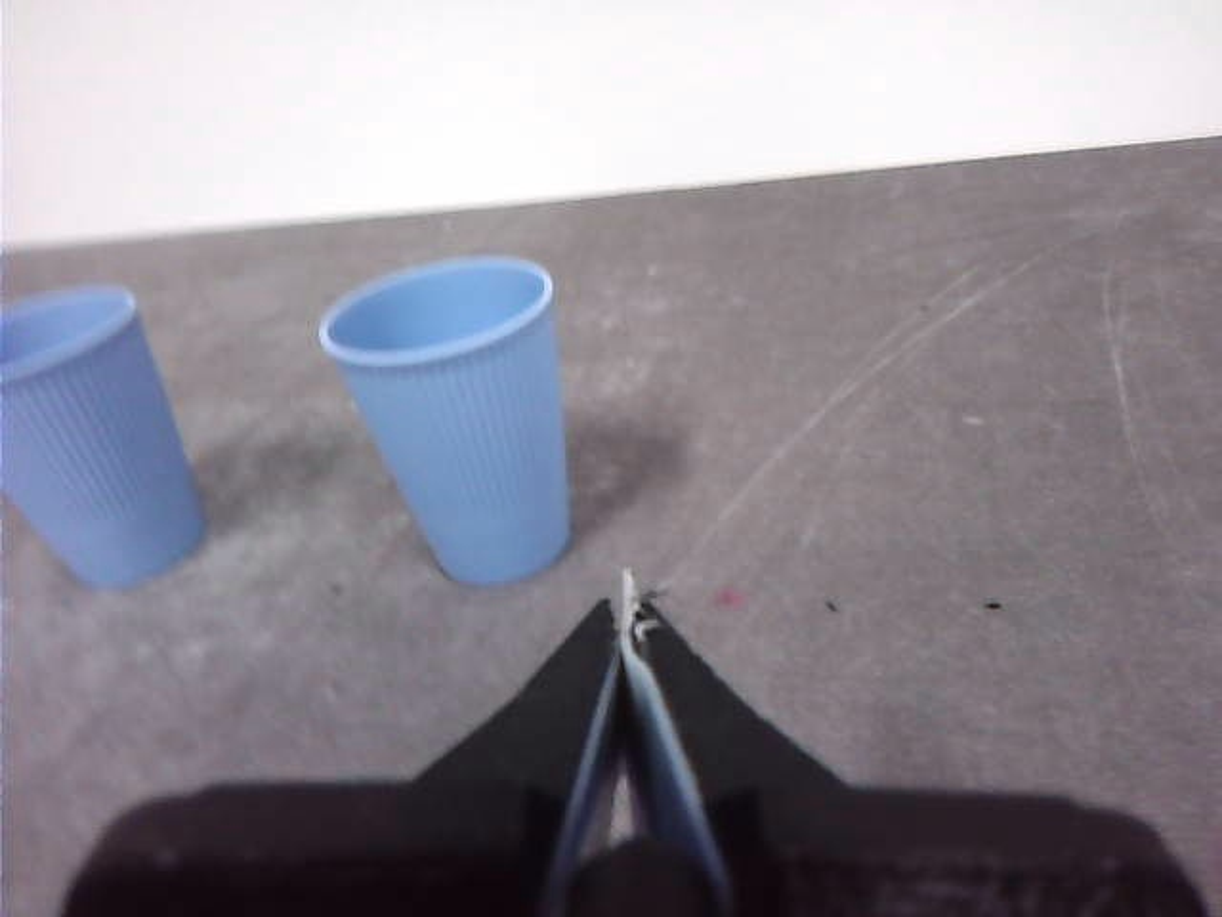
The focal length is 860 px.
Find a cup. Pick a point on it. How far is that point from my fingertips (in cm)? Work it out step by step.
Where the fingertips would meet: pixel (625, 621), depth ≈ 13.4 cm
Cup: pixel (485, 463), depth ≈ 30.0 cm
Ahead = object depth - fingertip depth = 30.0 - 13.4 = 16.6 cm
Right of the fingertips ≈ -4.9 cm
Down from the fingertips ≈ -2.3 cm
Total distance = √(ahead² + right² + down²) = √(16.6² + (-4.9)² + (-2.3)²) = 17.5 cm
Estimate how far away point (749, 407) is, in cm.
41.8
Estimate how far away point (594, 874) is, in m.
0.071
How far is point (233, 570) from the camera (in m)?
0.369
